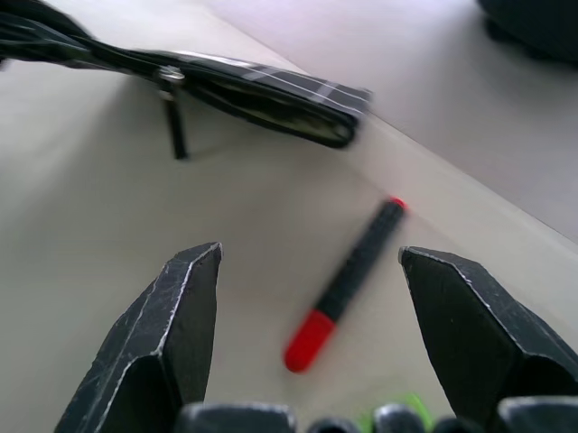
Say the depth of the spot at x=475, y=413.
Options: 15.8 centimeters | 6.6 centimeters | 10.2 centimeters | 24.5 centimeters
6.6 centimeters
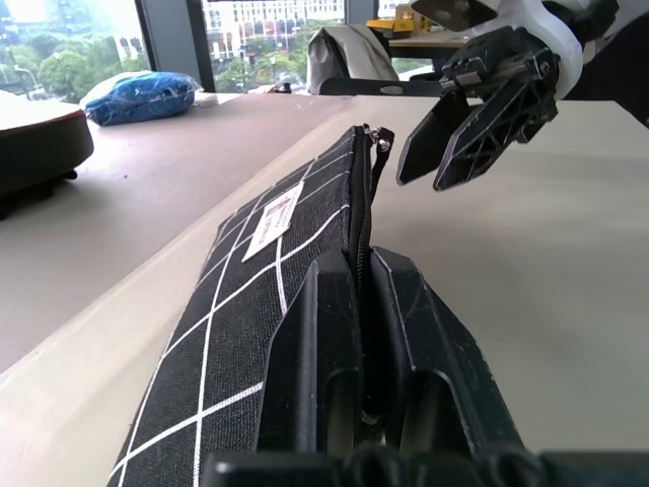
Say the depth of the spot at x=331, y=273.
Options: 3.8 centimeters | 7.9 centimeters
7.9 centimeters
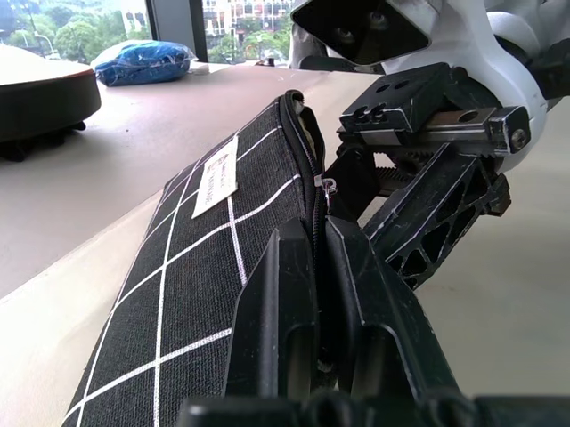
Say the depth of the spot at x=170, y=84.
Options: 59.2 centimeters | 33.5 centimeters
59.2 centimeters
